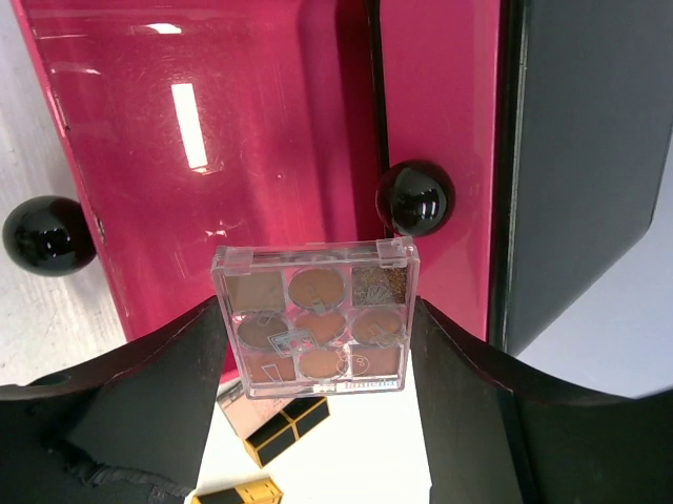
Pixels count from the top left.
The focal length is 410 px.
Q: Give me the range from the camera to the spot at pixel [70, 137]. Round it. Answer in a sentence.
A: From the lens, the spot at pixel [70, 137] is about 6 inches away.
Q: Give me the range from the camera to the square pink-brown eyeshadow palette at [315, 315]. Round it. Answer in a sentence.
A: From the lens, the square pink-brown eyeshadow palette at [315, 315] is about 5 inches away.
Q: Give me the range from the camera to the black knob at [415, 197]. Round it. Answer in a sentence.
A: From the lens, the black knob at [415, 197] is about 6 inches away.
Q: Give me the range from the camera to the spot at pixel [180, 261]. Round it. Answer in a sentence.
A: From the lens, the spot at pixel [180, 261] is about 8 inches away.
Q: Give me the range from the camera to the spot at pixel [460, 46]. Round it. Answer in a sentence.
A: From the lens, the spot at pixel [460, 46] is about 6 inches away.
